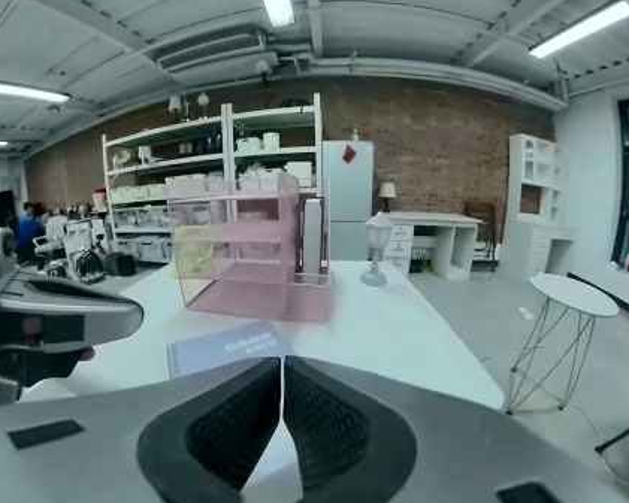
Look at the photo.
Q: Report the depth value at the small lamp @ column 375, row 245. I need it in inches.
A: 23.2 inches.
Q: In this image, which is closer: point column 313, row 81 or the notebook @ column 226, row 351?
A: The notebook @ column 226, row 351.
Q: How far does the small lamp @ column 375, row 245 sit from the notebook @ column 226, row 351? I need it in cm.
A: 43.4 centimeters.
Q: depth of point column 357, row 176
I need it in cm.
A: 226.8 centimeters.
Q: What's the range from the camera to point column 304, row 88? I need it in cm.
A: 254.3 centimeters.
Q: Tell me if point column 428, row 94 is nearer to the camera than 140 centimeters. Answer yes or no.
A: No.
